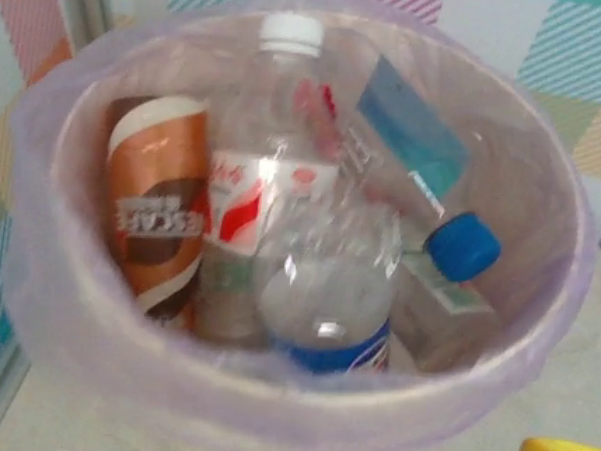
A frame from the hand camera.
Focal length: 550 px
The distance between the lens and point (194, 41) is 13.5 in.
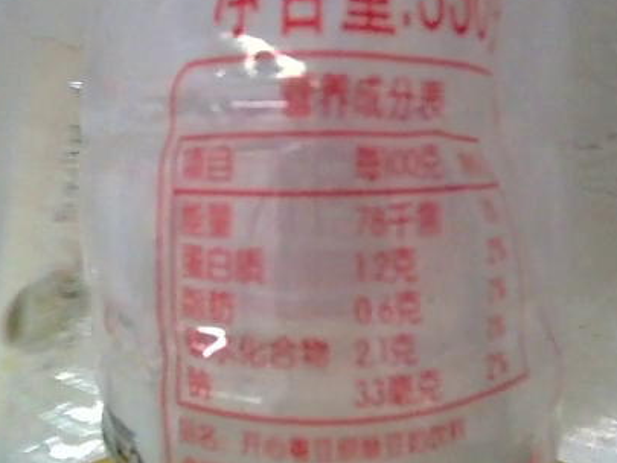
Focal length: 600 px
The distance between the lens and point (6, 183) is 6.1 in.
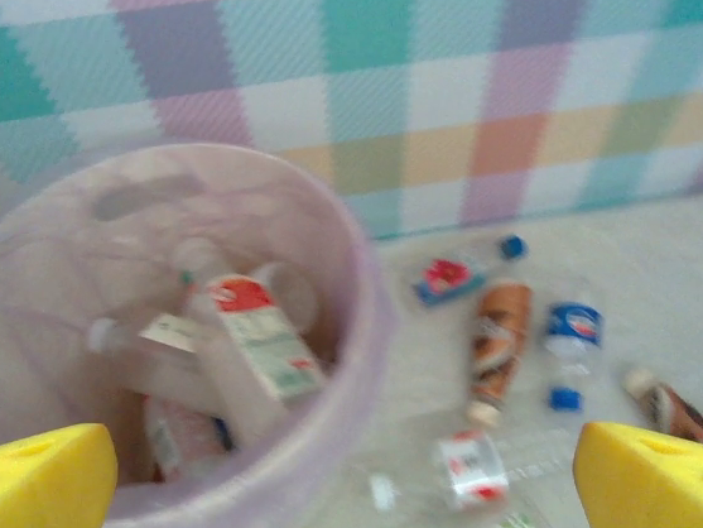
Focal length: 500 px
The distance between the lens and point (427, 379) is 22.4 in.
